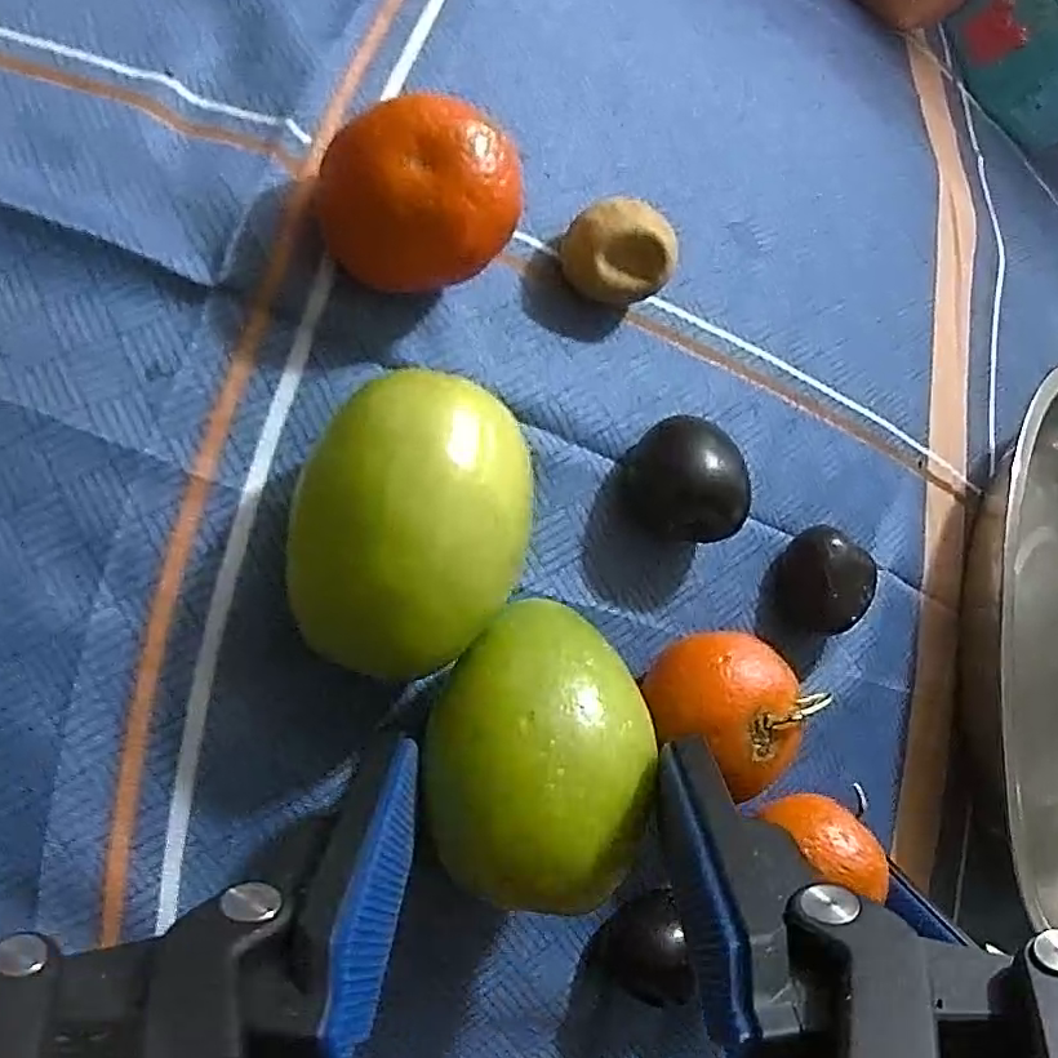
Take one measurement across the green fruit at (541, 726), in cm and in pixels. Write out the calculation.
Real span ~ 4.9 cm
Edge pixels: (525, 909), (553, 603)
Span in pixels = sqrt((553 - 525)**2 + (909 - 603)**2) = 307 px
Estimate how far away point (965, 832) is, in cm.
22.1
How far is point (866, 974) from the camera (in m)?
0.063
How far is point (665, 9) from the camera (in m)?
0.201
